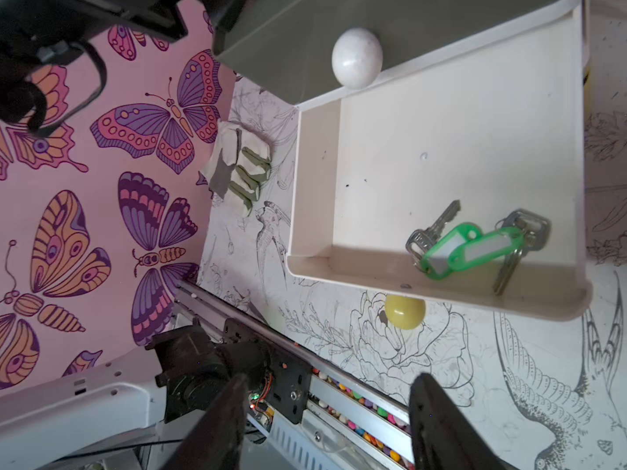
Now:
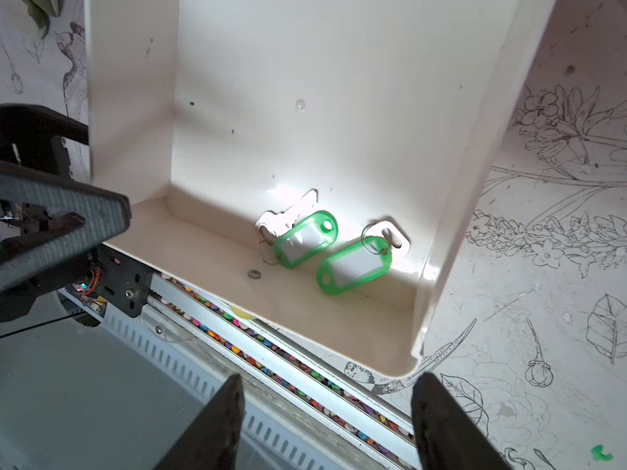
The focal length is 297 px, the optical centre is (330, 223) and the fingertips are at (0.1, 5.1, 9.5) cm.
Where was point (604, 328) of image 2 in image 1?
out of view
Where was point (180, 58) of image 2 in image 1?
[339, 159]
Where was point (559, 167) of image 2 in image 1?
out of view
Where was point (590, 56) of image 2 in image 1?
out of view
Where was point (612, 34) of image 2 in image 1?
out of view
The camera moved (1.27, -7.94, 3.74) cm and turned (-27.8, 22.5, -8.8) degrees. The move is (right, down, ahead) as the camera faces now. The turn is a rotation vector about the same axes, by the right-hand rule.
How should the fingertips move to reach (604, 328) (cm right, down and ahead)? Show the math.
Match in image 1: out of view, so can't triangulate
Estimated depth ~ 21.7 cm
Right of the camera ~ 20.1 cm
Down from the camera ~ 7.1 cm
Offset = (right, down, depth) - fingertips = (20.1, 7.1, 21.7) - (0.1, 5.1, 9.5) = (20.0, 2.0, 12.2) cm
Between the fingers? no
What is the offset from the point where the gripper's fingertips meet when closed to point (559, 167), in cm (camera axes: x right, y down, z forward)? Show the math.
Match in image 1: out of view, so can't triangulate
Estimated depth ~ 20.7 cm
Right of the camera ~ 16.0 cm
Down from the camera ~ -3.7 cm
Offset = (right, down, depth) - fingertips = (16.0, -3.7, 20.7) - (0.1, 5.1, 9.5) = (15.9, -8.8, 11.2) cm
Between the fingers? no
